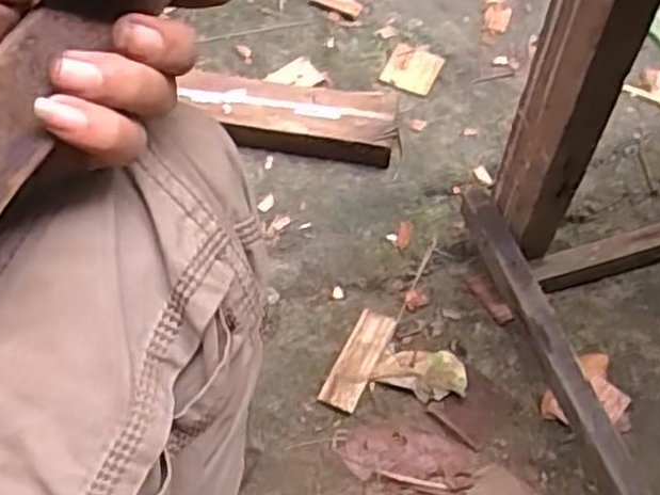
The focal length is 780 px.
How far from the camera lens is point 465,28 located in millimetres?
950

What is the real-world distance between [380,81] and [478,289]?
0.28 m

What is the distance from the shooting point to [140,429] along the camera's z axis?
0.875 ft

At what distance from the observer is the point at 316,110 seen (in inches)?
32.23

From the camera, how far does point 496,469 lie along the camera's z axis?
66.5cm

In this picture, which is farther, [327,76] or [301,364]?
[327,76]

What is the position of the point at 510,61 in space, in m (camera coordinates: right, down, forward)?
(0.210, -0.217, 0.920)

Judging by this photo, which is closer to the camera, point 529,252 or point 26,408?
point 26,408

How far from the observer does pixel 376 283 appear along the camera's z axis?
768 mm

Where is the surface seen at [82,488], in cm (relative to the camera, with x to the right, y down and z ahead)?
(-8.2, 8.0, 25.6)

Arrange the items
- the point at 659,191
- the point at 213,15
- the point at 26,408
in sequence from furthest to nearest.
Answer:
the point at 213,15
the point at 659,191
the point at 26,408

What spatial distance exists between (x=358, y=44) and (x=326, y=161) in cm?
17.5

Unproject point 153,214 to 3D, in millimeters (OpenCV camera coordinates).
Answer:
(-64, -12, 279)

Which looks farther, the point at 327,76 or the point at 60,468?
the point at 327,76

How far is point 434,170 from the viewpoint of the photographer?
836 millimetres

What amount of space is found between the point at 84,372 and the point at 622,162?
28.91 inches

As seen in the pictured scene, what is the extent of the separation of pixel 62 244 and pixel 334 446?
0.47m

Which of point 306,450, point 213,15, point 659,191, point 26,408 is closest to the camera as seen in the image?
point 26,408

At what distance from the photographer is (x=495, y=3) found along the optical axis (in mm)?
967

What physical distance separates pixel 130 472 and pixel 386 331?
48.2cm

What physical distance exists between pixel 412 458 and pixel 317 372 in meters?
0.12

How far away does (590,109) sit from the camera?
1.839 feet

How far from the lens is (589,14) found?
0.49m
